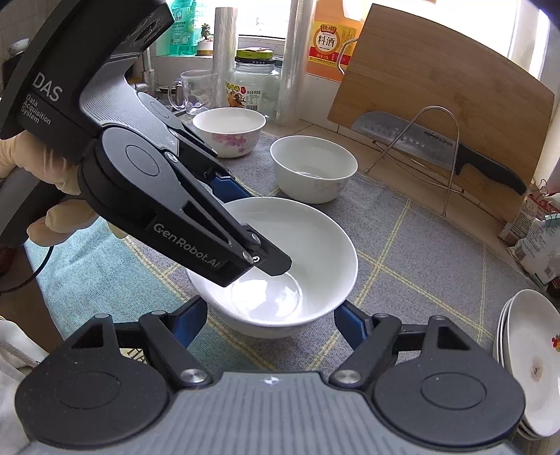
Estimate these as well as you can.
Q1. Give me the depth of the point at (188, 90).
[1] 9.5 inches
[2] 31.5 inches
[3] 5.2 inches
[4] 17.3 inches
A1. 4

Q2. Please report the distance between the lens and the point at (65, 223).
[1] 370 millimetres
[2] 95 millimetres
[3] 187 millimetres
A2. 2

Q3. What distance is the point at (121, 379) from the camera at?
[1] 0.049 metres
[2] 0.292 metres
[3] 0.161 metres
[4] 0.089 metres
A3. 1

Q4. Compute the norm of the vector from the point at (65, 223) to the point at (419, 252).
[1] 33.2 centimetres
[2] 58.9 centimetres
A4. 1

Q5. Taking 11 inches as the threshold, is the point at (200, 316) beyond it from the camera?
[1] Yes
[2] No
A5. 2

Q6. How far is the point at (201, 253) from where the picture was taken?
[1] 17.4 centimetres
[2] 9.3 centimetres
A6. 2

